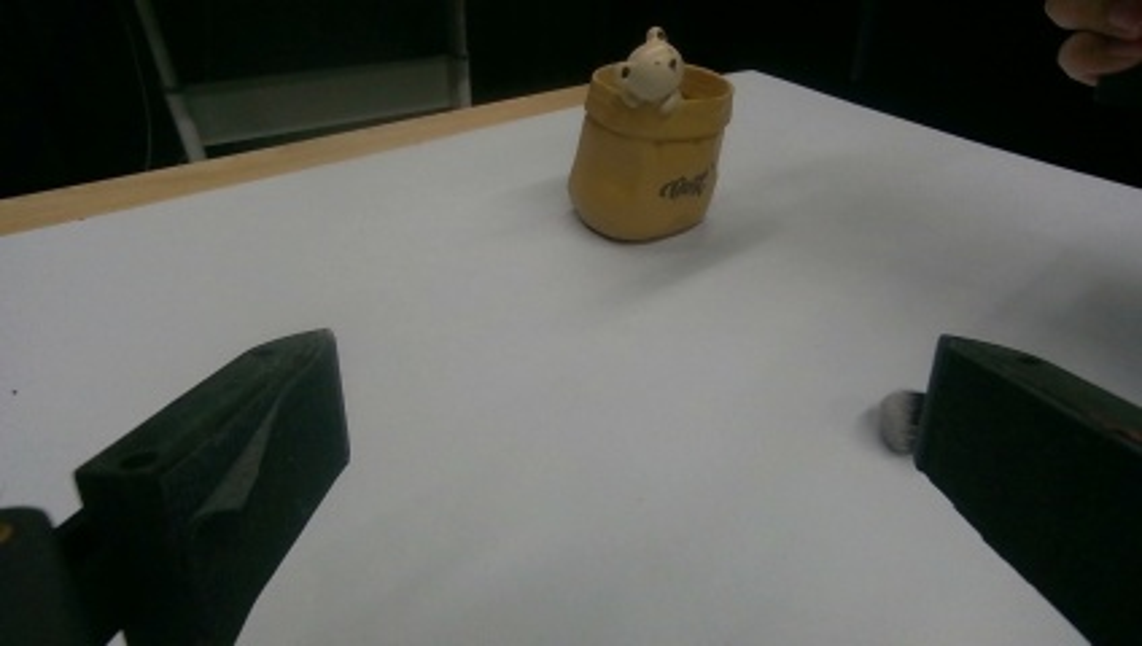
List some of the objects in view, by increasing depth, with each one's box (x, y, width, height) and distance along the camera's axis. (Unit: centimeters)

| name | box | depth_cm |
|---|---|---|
| white animal figurine | [619, 27, 65, 86] | 26.3 |
| yellow ceramic pot | [568, 65, 165, 177] | 29.7 |

